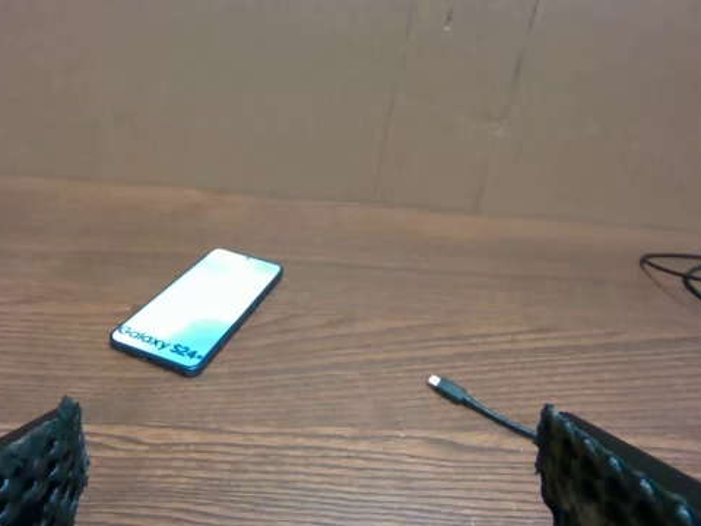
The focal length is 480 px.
What distance separates the spot at (514, 387) from the camera? In inches, please. Leave out the unit.
Answer: 14.5
Could you work out the distance between the spot at (187, 364) and the spot at (13, 47)? In inches, please. Leave out the unit.
Answer: 17.4
From the camera's point of view, how much farther is the spot at (338, 89) than the spot at (319, 276)? In inches, please. Leave out the unit.
Answer: 4.3
Farther one, the spot at (187, 364) or the spot at (13, 47)?
Answer: spot at (13, 47)
What is the distance between the camera and the spot at (40, 69)? In inches, please. Leave out the unit.
Answer: 20.0
Camera-to-spot at (374, 392) range? In inches, please. Leave out the unit.
Answer: 13.3
Estimate the true distance between the spot at (40, 69) and the spot at (319, 276). In inches, please. Leave out the unit.
Answer: 15.7
How far does the spot at (338, 89) sit from the spot at (514, 387)? In inches, please. Leave out the unit.
Answer: 15.2
